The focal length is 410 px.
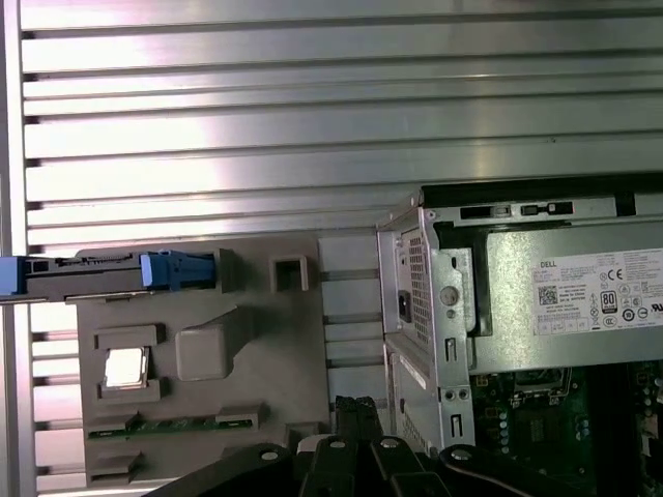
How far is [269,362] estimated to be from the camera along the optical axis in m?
0.366

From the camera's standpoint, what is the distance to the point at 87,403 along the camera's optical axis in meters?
0.358

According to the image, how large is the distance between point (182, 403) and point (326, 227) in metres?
0.203

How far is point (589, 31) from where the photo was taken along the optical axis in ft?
1.278

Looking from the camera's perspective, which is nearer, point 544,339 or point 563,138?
point 544,339

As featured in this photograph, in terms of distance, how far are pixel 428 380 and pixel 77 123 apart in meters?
0.376

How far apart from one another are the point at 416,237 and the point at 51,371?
344mm

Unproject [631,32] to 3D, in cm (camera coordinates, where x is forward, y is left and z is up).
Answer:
(39.1, -28.9, 21.2)

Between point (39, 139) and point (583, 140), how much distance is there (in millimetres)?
509

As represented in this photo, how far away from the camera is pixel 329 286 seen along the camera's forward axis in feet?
1.230

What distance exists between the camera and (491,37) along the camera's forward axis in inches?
15.19

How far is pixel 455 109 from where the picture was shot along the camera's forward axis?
38.4 centimetres

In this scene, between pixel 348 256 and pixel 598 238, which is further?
pixel 348 256

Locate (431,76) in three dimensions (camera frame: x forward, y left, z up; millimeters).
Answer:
(384, -94, 167)

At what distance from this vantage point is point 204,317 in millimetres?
364

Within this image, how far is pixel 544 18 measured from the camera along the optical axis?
388 mm

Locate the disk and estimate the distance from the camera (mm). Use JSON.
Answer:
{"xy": [104, 270], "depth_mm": 218}

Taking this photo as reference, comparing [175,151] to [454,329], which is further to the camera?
[175,151]
